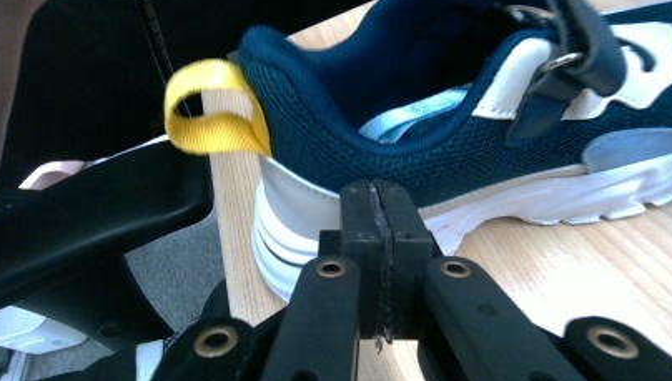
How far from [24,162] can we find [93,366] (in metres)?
1.169

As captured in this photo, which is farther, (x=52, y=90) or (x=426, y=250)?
(x=52, y=90)

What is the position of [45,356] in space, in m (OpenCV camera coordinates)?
(-0.783, 0.450, 0.982)

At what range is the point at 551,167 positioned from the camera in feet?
0.439

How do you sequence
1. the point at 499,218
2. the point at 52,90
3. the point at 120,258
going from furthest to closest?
1. the point at 52,90
2. the point at 120,258
3. the point at 499,218

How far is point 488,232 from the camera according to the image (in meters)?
0.161

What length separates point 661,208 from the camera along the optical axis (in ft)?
0.484

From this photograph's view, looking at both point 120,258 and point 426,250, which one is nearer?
point 426,250

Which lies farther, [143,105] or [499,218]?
[143,105]

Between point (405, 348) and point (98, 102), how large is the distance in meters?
1.149

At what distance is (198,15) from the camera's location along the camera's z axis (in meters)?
0.939

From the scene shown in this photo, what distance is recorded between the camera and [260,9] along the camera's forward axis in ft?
3.154

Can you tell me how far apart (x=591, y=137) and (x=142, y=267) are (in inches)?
48.57

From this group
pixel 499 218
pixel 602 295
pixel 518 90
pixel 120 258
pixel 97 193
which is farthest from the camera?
pixel 120 258

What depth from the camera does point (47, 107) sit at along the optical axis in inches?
39.11

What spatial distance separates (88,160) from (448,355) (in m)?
1.360

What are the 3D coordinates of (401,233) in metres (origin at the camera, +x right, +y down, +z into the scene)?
(0.014, 0.009, 0.076)

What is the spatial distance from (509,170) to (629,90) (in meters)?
0.048

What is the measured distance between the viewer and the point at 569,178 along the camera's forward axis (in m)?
0.141

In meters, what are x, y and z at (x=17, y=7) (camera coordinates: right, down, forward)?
(-0.185, -0.106, 0.211)

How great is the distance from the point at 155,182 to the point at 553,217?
0.258 meters

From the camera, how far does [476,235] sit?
16.2 centimetres

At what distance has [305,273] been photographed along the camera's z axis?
69 mm
